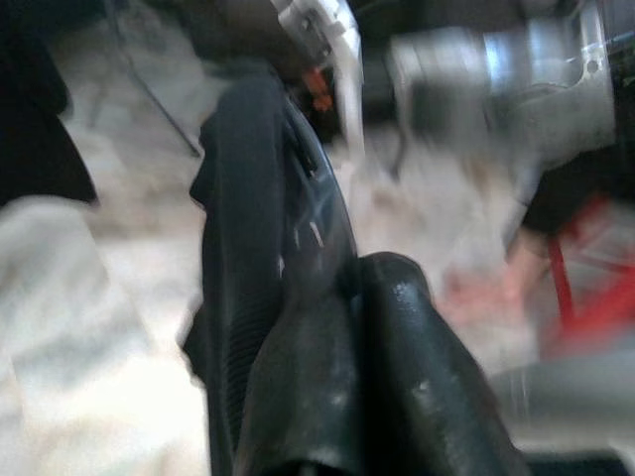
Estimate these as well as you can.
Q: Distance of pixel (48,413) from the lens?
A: 31.5 in
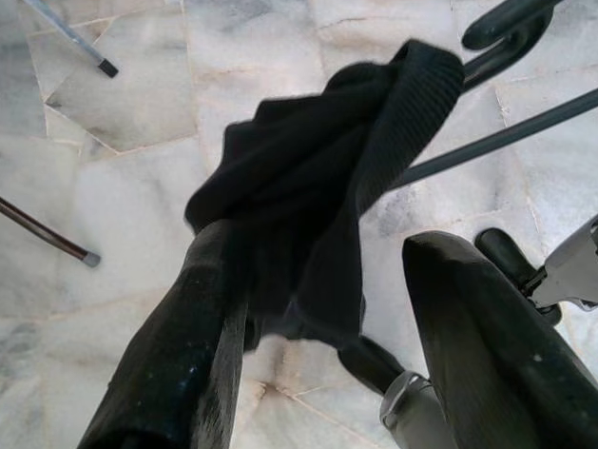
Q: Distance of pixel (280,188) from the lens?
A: 4.2 in
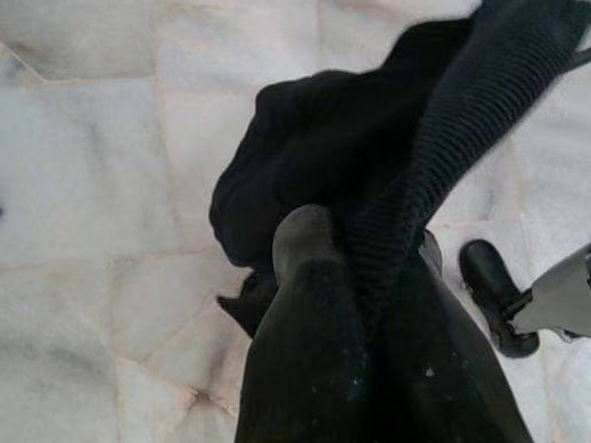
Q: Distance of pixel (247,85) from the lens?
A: 29.1 in
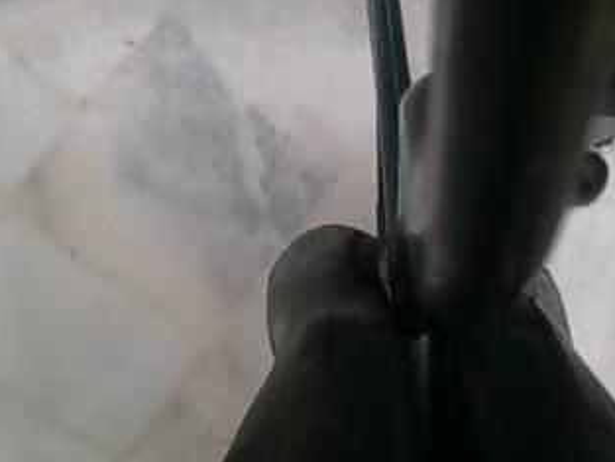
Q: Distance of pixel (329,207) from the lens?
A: 31.6 in
